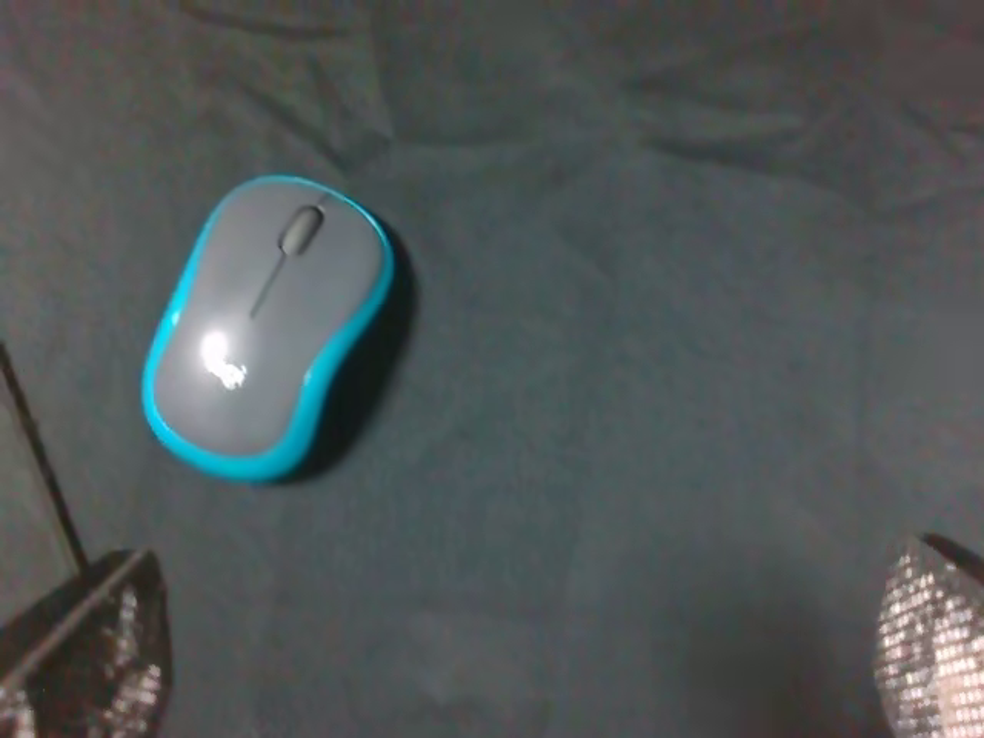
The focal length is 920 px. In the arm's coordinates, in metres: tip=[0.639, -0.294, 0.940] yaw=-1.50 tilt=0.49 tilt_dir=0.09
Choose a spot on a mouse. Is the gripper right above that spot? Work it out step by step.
Mouse: pixel (285, 280)
Spot straight below the gripper: (507, 520)
Gap right in the picture ~ -0.068 m
Gap up in the picture ~ 0.076 m
Picture right, in the arm's axes = (cos(yaw), sin(yaw)) = (cos(-1.50), sin(-1.50)) = (0.071, -0.997)
Picture up, in the arm's axes = (-sin(yaw), cos(yaw)) = (0.997, 0.071)
Move = gap right * picture right + gap up * picture up = -0.068 * (0.071, -0.997) + 0.076 * (0.997, 0.071) = (0.071, 0.073) m
Target = tip + move = (0.639, -0.294) + (0.071, 0.073) = (0.710, -0.221) m
Length of the move = sqrt(0.071**2 + 0.073**2) = 0.102 m
Lined up (within 0.02 m)? 0.102 >= 0.02, so no
